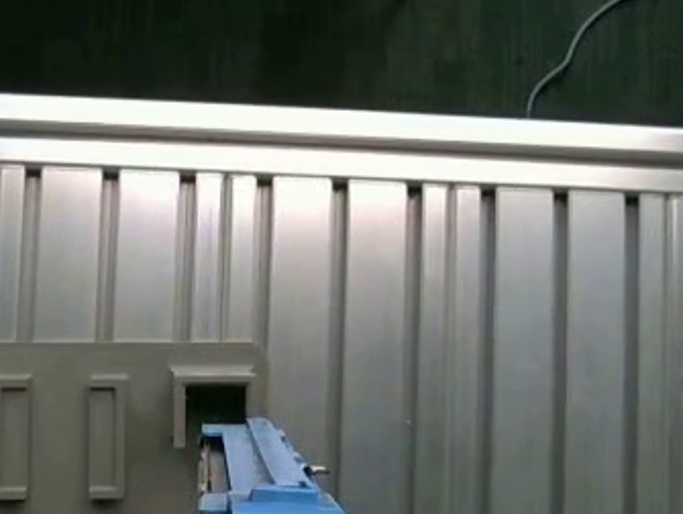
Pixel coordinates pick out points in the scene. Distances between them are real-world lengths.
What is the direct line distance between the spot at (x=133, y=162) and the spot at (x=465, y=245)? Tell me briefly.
Around 7.1 inches.
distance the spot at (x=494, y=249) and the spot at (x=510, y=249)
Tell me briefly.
0.3 inches
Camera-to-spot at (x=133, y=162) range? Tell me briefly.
16.0 inches, roughly.
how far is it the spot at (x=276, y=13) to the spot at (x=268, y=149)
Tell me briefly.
36.4 inches or so.
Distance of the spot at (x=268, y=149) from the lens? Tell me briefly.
The camera is 16.6 inches from the spot at (x=268, y=149).
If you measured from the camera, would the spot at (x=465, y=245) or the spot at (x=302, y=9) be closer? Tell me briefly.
The spot at (x=465, y=245) is closer to the camera.
